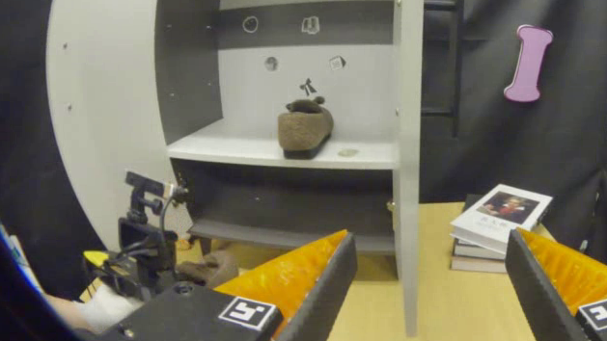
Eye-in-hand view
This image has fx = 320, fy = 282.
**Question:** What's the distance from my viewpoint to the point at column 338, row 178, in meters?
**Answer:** 0.803

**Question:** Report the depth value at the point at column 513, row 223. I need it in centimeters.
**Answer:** 56.9

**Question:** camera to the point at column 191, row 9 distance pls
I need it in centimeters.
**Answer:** 60.5

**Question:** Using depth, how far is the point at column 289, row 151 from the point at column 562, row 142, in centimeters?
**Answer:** 94.2

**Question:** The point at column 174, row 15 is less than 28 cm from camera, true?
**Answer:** Nope

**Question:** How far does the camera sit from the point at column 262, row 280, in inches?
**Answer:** 4.6

